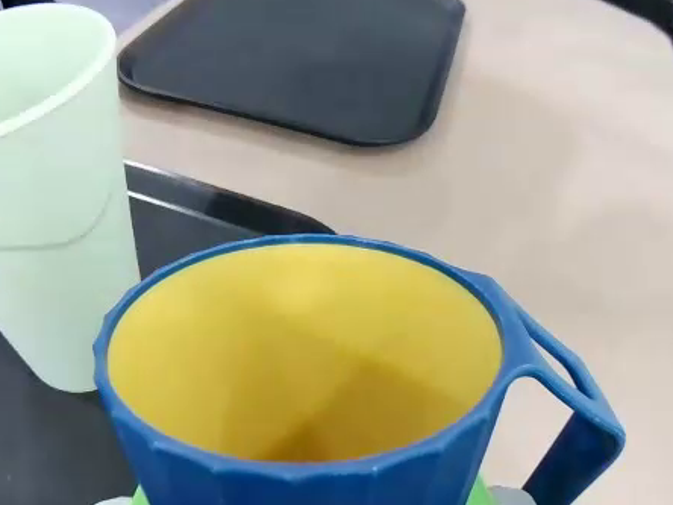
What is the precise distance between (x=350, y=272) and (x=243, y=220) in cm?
20.1

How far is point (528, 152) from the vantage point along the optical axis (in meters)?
0.412

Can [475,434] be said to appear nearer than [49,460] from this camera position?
Yes

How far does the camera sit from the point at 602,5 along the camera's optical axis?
2.329 ft

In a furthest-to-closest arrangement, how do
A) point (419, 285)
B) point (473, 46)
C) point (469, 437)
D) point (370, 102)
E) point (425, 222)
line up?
point (473, 46) → point (370, 102) → point (425, 222) → point (419, 285) → point (469, 437)

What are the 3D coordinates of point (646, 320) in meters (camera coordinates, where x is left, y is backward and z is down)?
(-0.202, -0.317, 0.040)

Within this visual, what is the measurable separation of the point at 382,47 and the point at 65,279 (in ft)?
1.287

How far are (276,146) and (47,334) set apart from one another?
0.725 ft

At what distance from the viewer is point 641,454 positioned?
0.833ft

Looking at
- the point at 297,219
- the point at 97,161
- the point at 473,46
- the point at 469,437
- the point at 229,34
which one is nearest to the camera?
the point at 469,437

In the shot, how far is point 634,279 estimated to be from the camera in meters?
0.339

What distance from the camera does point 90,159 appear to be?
153 millimetres

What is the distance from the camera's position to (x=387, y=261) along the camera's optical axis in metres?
0.124

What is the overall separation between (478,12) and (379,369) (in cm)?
57.1

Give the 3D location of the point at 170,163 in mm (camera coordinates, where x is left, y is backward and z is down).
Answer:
(110, -353, -61)

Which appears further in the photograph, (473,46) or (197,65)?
(473,46)

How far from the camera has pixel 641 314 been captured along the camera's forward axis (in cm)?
31.9

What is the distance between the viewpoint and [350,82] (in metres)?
0.437

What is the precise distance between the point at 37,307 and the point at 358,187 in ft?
0.739

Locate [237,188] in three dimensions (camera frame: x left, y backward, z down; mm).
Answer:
(62, -343, -41)

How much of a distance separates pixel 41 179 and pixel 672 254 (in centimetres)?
40.4

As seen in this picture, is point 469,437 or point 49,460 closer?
point 469,437

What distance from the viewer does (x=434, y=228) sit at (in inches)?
13.44
